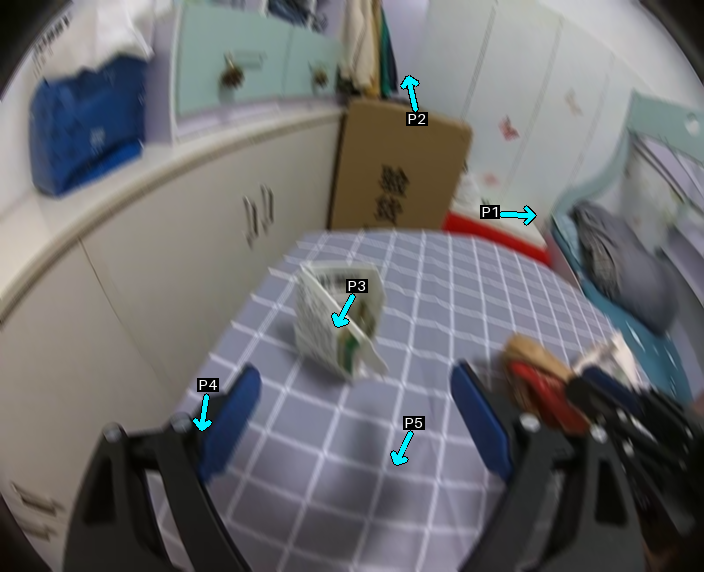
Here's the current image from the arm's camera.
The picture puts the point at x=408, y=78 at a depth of one thousand one hundred twenty-eight millimetres.
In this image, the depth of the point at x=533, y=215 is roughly one thousand four hundred twenty-nine millimetres.
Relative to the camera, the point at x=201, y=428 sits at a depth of sixty-seven millimetres.
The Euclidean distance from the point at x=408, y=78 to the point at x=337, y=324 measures one thousand five hundred ninety-nine millimetres.
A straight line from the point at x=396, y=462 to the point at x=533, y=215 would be one thousand eight hundred twenty-three millimetres long.
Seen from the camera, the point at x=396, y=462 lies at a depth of one hundred forty-six millimetres.
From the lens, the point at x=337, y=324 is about one hundred thirty-nine millimetres away.
